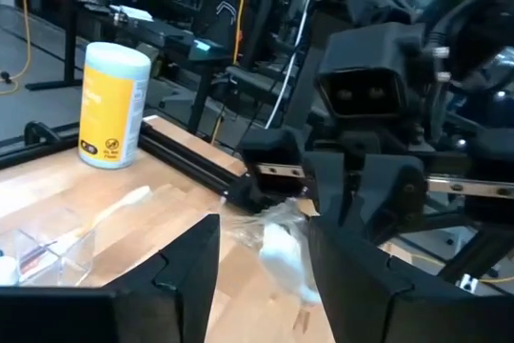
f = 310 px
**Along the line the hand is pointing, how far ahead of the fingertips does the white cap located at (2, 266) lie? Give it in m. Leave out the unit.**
0.140

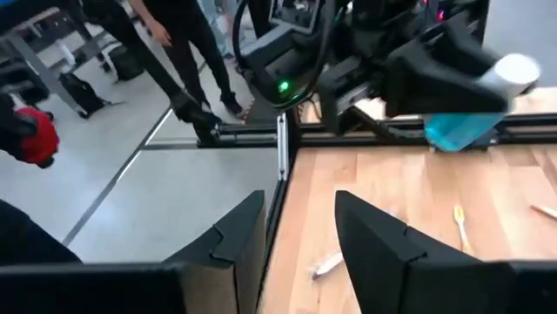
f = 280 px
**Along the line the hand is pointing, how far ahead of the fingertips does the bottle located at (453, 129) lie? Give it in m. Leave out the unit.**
0.117

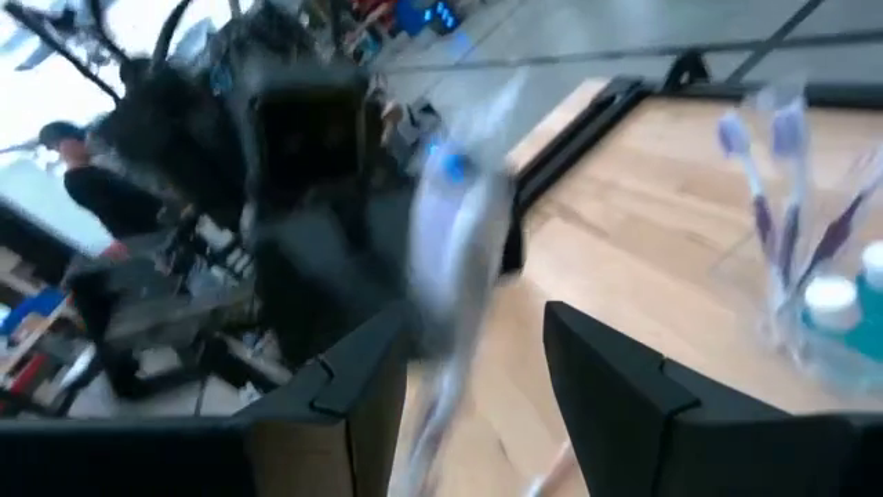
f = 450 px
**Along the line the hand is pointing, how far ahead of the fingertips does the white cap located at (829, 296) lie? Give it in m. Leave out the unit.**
0.131

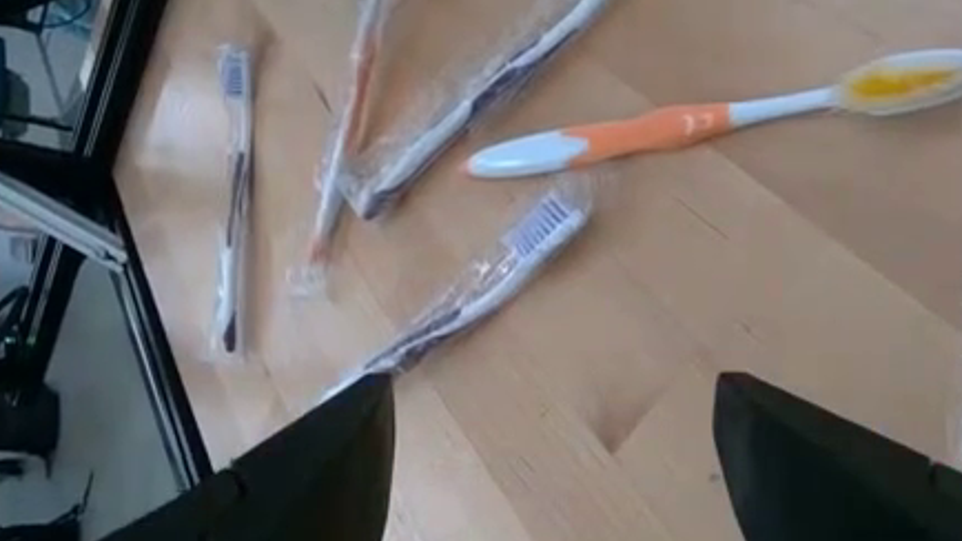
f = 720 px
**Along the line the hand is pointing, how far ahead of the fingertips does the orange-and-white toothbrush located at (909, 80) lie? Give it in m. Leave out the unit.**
0.075

